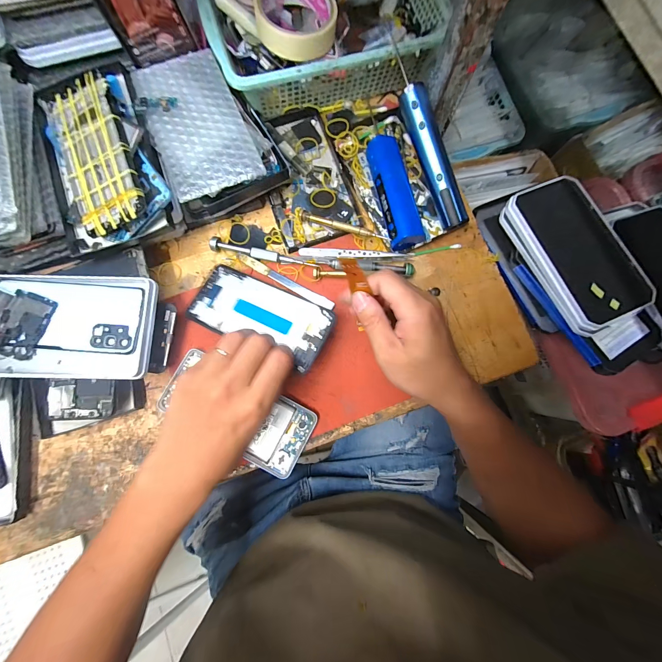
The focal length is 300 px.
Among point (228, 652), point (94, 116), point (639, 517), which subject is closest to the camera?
point (228, 652)

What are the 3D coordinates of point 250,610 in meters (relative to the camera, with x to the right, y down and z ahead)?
(-0.079, 0.276, 0.294)

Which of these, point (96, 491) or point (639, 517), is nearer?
point (96, 491)

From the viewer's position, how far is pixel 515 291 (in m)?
0.363

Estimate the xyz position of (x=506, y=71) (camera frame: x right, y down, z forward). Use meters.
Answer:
(0.320, -0.473, 0.542)

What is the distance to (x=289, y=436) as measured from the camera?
0.310 meters

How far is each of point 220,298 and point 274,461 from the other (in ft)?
0.603

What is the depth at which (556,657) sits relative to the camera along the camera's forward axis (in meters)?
0.193

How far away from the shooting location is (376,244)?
361mm

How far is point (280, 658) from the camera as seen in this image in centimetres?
24.8

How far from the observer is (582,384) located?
36.0 cm

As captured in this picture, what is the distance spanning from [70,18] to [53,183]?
16.1 centimetres

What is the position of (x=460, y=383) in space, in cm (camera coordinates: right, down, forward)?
(11.2, 4.5, 25.7)

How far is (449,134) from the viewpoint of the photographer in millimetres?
501

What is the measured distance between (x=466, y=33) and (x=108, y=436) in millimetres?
515

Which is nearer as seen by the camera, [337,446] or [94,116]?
[94,116]

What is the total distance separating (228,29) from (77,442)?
48.8 cm

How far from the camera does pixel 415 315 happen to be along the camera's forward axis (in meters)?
0.244

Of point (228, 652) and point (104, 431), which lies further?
point (104, 431)

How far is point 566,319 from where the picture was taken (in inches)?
12.91

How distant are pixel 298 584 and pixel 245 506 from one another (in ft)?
0.632

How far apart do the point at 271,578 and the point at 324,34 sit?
60.8cm

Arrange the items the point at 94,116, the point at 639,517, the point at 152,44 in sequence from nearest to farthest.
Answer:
1. the point at 94,116
2. the point at 152,44
3. the point at 639,517
